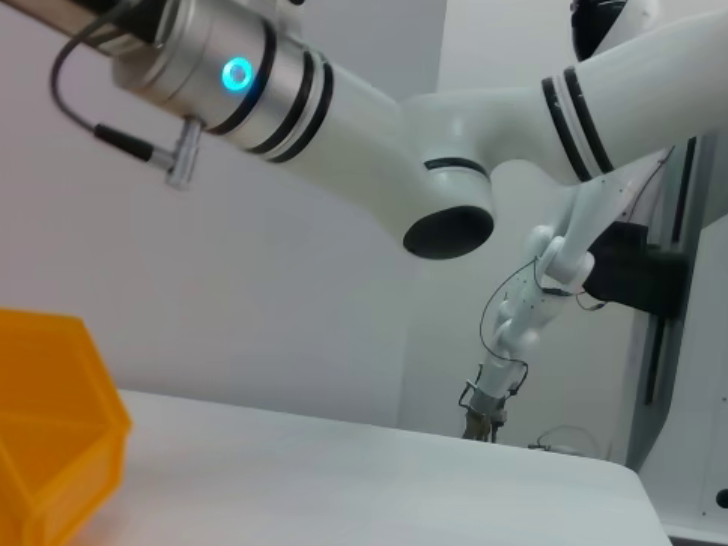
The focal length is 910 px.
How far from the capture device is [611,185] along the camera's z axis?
177.0 cm

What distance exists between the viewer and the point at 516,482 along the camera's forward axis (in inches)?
26.74

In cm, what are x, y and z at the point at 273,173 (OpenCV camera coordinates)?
(-8.0, -8.7, 81.0)

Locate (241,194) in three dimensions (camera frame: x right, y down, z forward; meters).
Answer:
(-0.108, -0.069, 0.814)

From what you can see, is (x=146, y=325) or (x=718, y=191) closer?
(x=146, y=325)

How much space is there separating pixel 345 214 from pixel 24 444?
1.217ft

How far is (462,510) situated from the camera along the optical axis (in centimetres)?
61.0

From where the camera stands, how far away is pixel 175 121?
0.814 metres

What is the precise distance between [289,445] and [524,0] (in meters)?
1.992

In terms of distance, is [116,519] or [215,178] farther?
[215,178]

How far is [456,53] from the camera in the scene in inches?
97.65

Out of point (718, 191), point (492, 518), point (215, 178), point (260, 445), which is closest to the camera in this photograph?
point (492, 518)

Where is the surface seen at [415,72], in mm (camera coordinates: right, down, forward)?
(44, -171, 792)

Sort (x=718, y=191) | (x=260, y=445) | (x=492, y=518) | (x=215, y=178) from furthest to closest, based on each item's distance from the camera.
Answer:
(x=718, y=191)
(x=215, y=178)
(x=260, y=445)
(x=492, y=518)

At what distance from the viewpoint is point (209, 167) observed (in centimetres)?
81.4

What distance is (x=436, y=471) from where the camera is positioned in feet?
2.241

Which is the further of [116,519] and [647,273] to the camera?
[647,273]

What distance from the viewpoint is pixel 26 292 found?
0.838 meters

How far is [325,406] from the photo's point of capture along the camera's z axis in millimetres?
825

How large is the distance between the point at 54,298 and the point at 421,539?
1.457 feet

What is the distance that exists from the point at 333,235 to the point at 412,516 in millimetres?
298

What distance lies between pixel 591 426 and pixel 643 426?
0.378 m

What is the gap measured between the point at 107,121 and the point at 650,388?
1.541m
